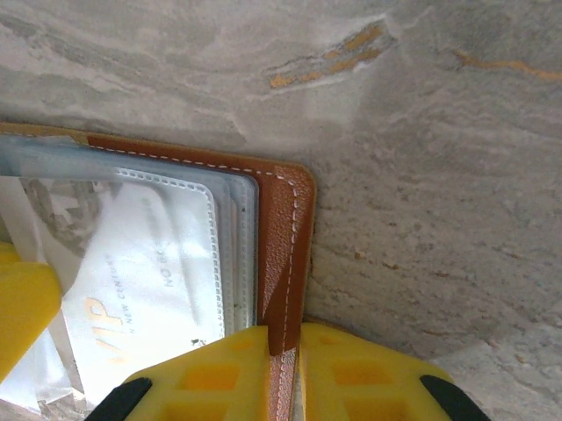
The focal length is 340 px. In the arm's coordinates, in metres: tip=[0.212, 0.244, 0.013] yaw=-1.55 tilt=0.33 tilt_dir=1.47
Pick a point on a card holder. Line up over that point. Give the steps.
Card holder: pixel (281, 237)
Spot straight below the gripper: (286, 340)
Error right in the picture ≈ 0.000 m
Error up in the picture ≈ 0.032 m
Picture right, in the arm's axes = (cos(yaw), sin(yaw)) = (cos(-1.55), sin(-1.55)) = (0.021, -1.000)
Picture up, in the arm's axes = (-sin(yaw), cos(yaw)) = (1.000, 0.021)
Move = error right × picture right + error up × picture up = 0.000 × (0.021, -1.000) + 0.032 × (1.000, 0.021) = (0.032, 0.001) m
Goal = tip + move = (0.212, 0.244) + (0.032, 0.001) = (0.244, 0.245) m
Distance to move = √(0.032² + 0.001²) = 0.032 m
Lined up to begin with (within 0.02 m)? 0.032 ≥ 0.02, so no
